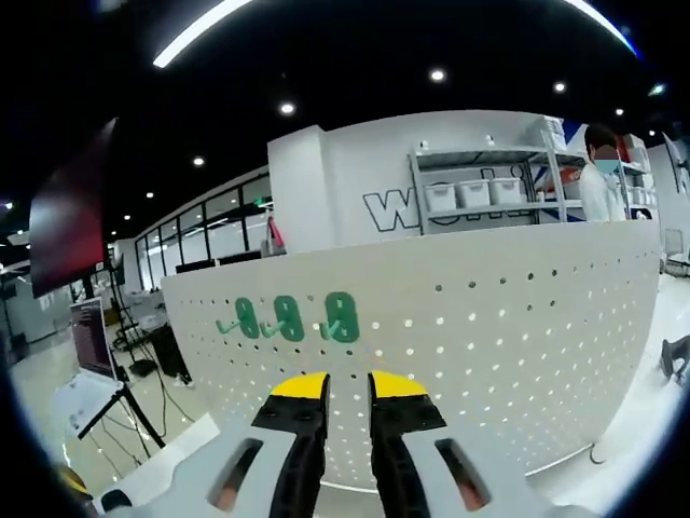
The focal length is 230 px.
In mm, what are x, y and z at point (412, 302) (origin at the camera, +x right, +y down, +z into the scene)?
(48, 27, 165)

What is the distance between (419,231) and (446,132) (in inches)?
50.31

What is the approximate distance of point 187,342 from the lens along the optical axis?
265mm

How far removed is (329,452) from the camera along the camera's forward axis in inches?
8.83

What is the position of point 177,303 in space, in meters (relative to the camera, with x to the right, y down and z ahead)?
(-0.244, 0.052, 0.255)

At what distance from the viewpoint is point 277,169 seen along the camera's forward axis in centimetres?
250.7

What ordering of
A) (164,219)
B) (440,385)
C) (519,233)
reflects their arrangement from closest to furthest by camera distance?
1. (519,233)
2. (440,385)
3. (164,219)

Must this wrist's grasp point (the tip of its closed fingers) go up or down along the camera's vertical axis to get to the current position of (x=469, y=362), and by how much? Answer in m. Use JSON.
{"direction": "down", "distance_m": 0.024}

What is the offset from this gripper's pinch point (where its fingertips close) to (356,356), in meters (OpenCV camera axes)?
(-0.005, 0.022, 0.058)

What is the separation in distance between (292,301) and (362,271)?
6.9cm

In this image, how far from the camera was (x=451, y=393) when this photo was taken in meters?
0.168

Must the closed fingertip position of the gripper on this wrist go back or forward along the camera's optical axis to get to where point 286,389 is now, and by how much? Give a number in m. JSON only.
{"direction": "back", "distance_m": 0.043}

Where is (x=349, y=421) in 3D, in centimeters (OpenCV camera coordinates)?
(0.1, 16.4, 20.3)

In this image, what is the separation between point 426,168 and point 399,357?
2422 millimetres

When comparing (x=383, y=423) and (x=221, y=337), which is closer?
(x=383, y=423)

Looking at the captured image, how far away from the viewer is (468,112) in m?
2.043

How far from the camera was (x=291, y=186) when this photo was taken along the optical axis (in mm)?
2483

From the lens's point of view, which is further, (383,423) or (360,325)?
(360,325)

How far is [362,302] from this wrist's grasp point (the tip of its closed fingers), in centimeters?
5.6

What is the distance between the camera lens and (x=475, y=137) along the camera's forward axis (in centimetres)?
208.3

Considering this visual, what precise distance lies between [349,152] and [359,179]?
1.244ft

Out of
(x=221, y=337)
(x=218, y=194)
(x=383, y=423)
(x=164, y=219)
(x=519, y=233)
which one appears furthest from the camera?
(x=164, y=219)

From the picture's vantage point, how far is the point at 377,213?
8.409ft

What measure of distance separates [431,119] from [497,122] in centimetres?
88.2

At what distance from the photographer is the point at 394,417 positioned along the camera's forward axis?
6.6cm

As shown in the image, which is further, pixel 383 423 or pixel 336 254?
pixel 336 254
